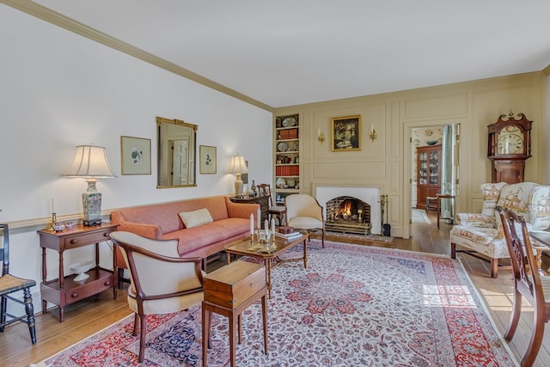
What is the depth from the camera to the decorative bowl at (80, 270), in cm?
271.5
